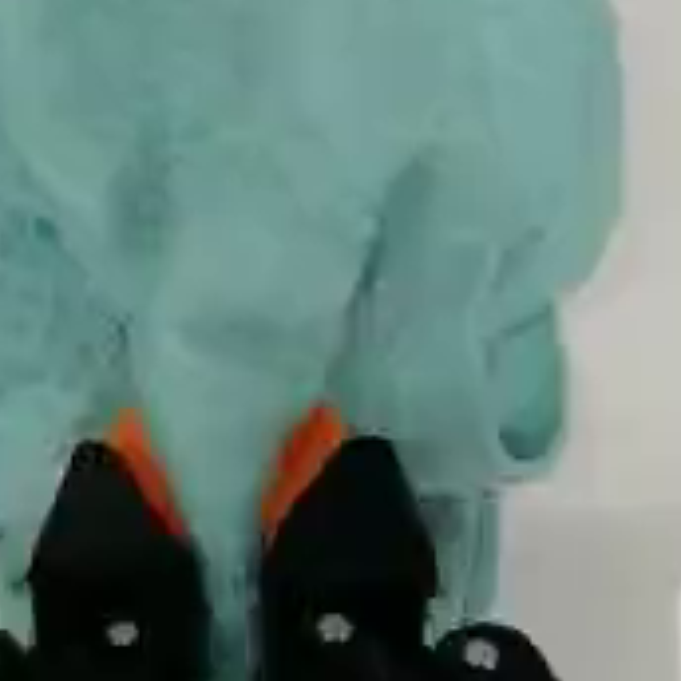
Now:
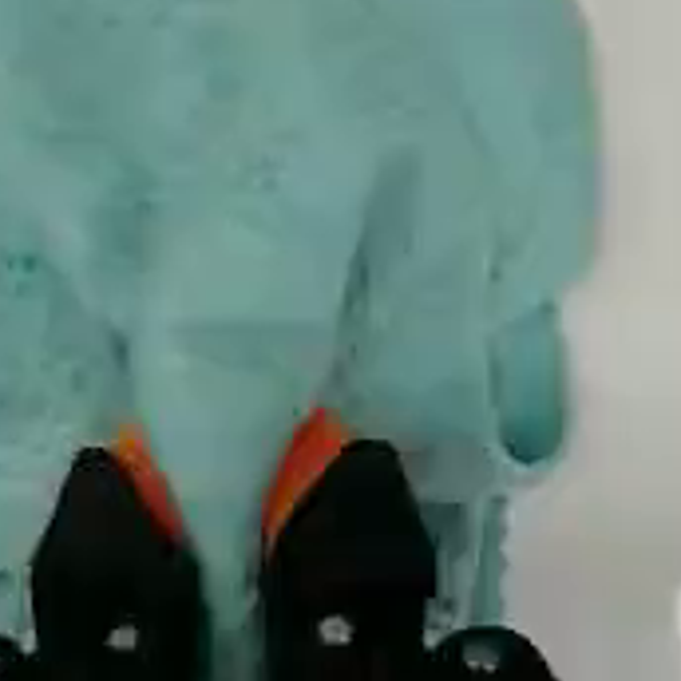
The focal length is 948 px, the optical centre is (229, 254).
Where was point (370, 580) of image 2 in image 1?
on the gripper
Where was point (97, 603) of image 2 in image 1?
on the gripper
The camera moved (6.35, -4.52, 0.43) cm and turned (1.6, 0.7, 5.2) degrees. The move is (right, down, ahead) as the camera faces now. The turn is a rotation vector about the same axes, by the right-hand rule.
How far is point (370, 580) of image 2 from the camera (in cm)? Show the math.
Match in image 1: it moves with the camera, so can't triangulate
Depth ≈ 12.0 cm
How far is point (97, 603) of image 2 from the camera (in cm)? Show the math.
Match in image 1: it moves with the camera, so can't triangulate
Depth ≈ 12.2 cm
